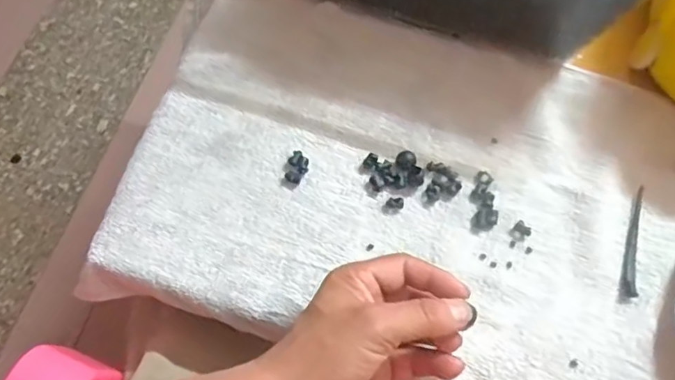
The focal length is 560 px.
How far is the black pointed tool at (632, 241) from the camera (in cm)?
41.6
